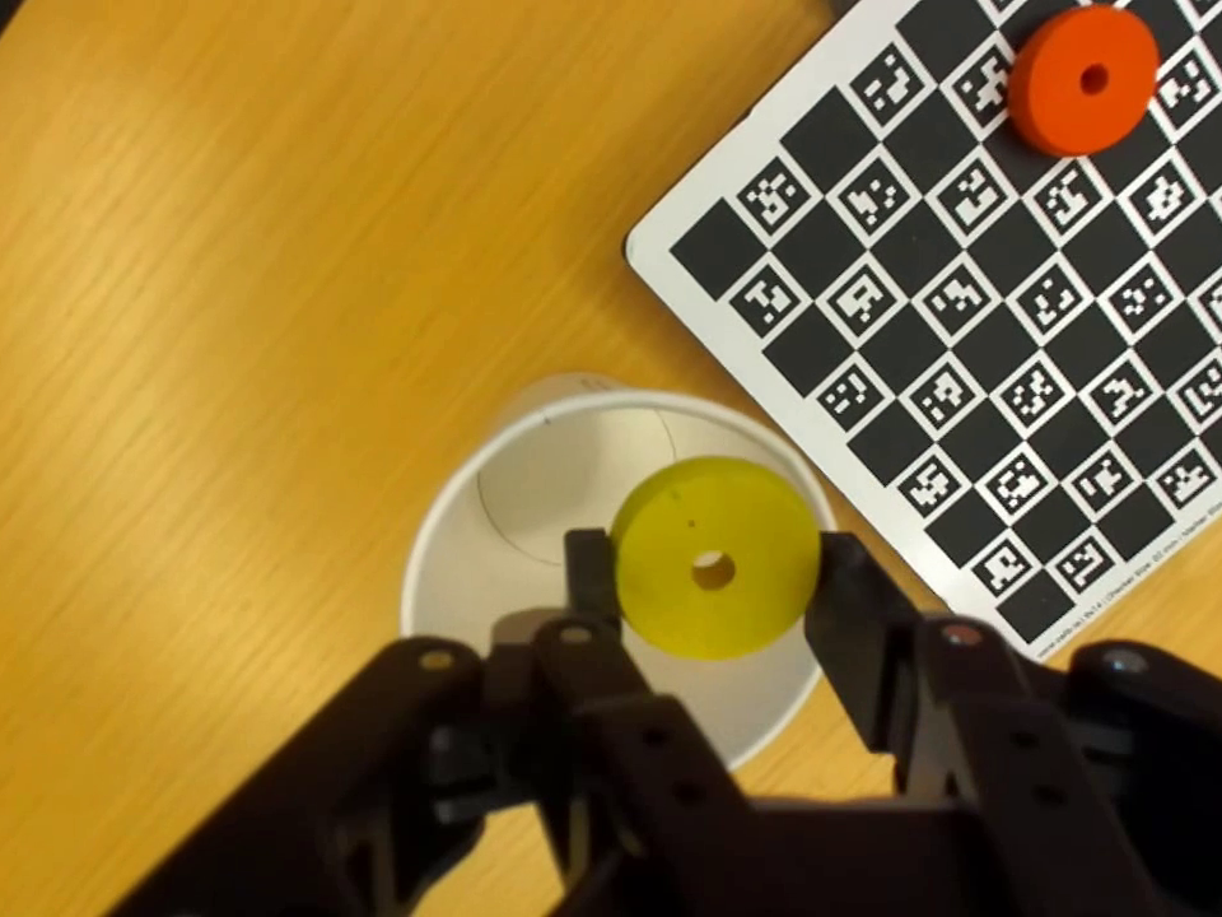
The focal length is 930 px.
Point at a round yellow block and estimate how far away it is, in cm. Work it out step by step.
Position in the image: (713, 533)
Edges: (715, 457), (715, 659)
Size in pixels = 659 − 457 = 202 px
True size ≈ 3.6 cm
Depth = focal length × true size / size in pixels = 930 × 3.6 / 202 = 16.6 cm
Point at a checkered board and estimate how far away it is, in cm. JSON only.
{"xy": [1035, 333], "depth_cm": 27.2}
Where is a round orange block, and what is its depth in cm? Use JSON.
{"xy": [1086, 61], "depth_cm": 23.9}
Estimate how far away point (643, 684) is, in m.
0.113
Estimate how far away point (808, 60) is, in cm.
24.1
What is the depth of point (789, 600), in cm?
16.4
